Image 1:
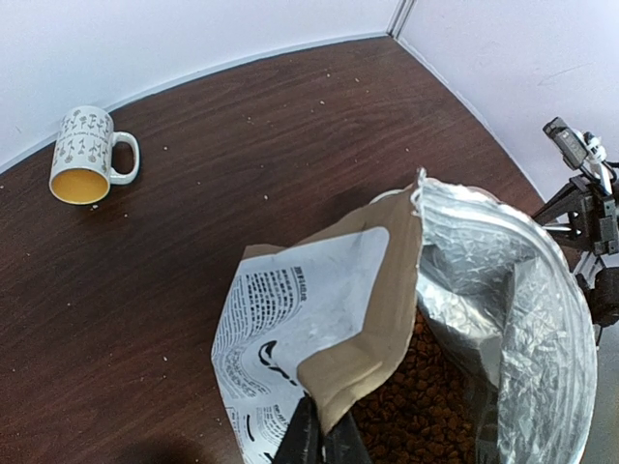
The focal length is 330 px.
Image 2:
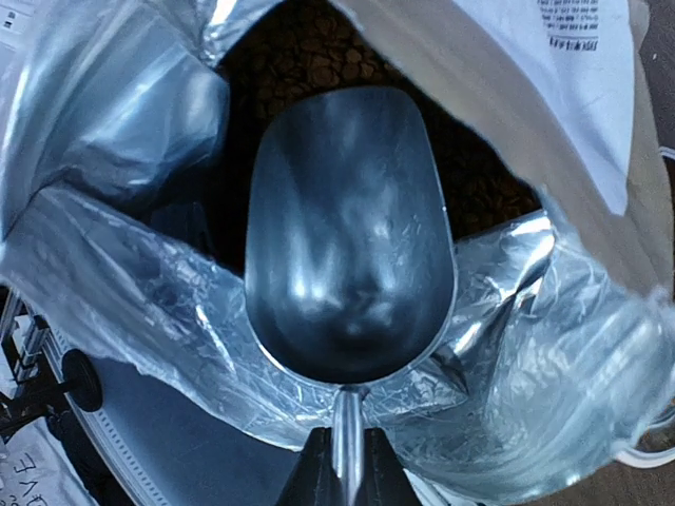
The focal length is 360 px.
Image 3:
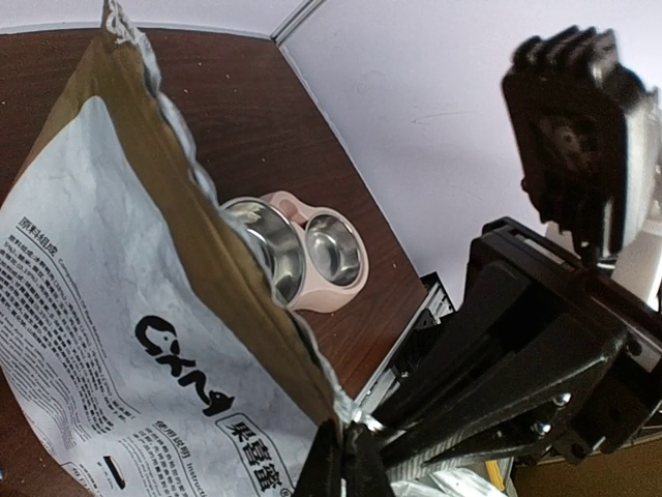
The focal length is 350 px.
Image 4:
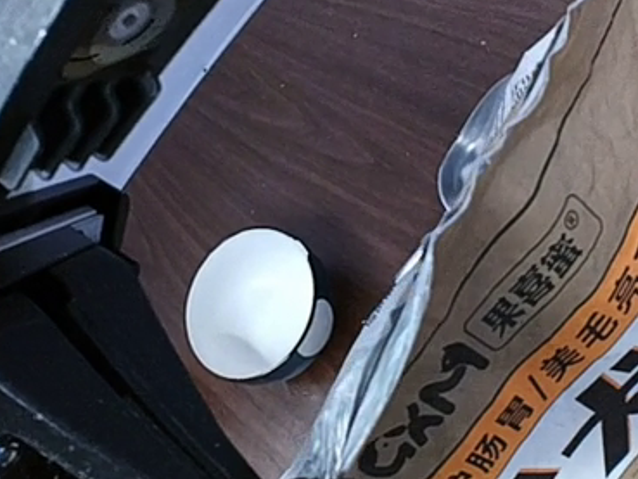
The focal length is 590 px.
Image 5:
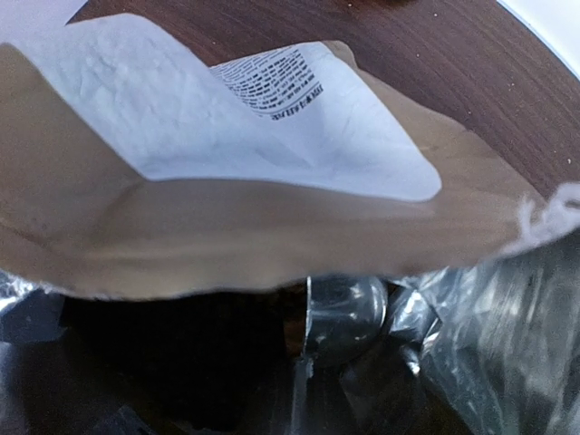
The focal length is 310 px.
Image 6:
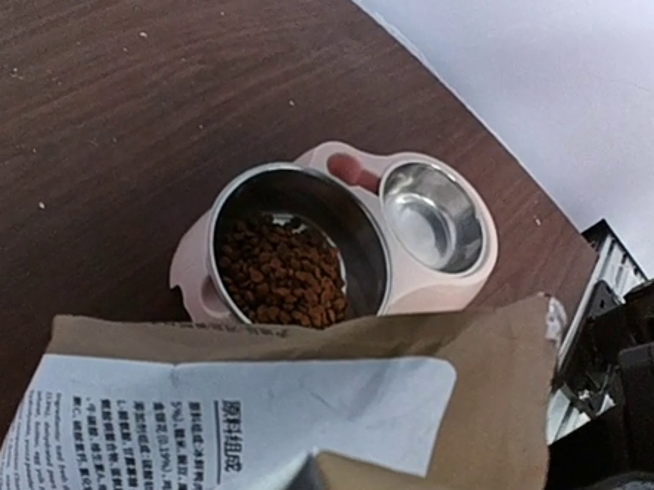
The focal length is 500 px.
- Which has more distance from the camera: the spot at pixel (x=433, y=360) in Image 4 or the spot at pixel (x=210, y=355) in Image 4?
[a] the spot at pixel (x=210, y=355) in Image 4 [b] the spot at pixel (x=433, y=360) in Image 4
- a
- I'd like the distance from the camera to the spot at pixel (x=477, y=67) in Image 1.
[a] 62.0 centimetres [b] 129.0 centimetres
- a
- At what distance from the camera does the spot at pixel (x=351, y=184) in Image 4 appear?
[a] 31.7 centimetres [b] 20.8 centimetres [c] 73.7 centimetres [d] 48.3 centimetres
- d
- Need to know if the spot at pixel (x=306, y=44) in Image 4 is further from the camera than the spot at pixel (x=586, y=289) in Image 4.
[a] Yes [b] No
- a
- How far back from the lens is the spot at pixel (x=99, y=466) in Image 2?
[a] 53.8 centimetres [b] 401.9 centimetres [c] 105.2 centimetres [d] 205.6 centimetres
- a
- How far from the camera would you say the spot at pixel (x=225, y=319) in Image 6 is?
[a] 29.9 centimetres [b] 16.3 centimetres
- a
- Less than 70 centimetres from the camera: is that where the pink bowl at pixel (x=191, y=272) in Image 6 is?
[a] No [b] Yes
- b
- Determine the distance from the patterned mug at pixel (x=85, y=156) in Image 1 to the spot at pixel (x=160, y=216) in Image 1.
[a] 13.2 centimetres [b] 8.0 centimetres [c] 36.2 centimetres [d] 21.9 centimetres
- a
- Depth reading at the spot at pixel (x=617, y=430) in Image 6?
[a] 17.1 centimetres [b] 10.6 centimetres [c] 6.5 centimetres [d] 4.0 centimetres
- b
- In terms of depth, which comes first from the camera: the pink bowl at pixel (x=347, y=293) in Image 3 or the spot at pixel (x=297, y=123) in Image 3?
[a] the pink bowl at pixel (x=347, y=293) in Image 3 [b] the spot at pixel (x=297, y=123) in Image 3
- a
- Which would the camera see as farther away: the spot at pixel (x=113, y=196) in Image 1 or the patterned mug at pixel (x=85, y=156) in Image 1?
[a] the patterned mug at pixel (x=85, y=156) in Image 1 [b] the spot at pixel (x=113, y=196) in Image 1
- b
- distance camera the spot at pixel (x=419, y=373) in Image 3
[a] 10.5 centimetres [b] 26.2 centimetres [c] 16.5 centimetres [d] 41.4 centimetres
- a
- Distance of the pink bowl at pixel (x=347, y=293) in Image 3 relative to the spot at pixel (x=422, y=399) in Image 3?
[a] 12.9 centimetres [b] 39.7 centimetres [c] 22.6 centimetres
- b
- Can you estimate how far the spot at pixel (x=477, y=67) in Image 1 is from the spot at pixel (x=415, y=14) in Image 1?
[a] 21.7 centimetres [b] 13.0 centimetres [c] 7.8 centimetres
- a
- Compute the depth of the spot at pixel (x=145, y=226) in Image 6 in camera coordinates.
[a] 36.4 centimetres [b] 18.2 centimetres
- a
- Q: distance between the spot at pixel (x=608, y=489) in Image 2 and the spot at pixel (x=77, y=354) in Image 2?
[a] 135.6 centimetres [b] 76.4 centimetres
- b
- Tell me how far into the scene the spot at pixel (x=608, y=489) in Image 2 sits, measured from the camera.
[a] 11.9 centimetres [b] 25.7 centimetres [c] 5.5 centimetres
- b
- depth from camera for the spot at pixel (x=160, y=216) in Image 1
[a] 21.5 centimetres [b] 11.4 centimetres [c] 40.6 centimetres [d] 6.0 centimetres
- c
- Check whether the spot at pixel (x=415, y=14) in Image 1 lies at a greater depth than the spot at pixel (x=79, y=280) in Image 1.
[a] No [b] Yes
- b
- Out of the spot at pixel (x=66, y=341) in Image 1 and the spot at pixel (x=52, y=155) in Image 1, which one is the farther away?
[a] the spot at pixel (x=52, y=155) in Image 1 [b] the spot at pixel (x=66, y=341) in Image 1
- a
